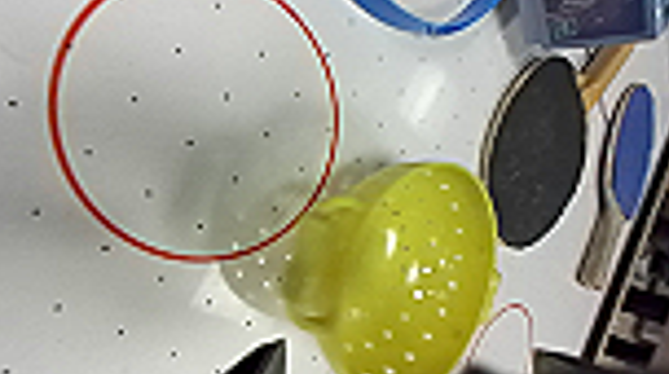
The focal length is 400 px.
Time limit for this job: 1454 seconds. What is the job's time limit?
The time limit is 1454 seconds.
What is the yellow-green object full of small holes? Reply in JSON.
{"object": "colander"}
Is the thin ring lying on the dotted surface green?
No, it's red.
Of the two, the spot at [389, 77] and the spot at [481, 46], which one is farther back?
The spot at [481, 46]
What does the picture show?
A tilted view of a pale, dotted surface holding a yellow-green perforated bowl, a thin red ring, paddles with dark and blue faces, and part of a blue ring.
